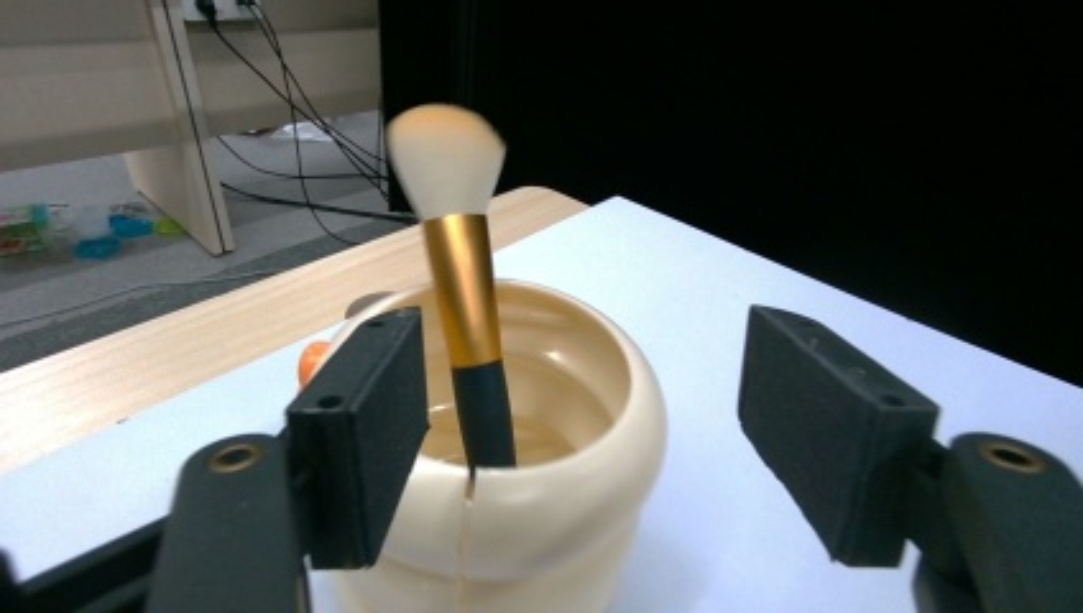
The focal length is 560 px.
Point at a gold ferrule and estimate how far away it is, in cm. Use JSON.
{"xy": [455, 233], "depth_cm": 16.8}
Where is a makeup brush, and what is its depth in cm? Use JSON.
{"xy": [445, 146], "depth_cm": 16.9}
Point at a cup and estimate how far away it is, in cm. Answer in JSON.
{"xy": [512, 542], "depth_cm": 12.7}
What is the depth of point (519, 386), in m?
0.219
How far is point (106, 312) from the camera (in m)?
1.382
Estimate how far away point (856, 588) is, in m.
0.223
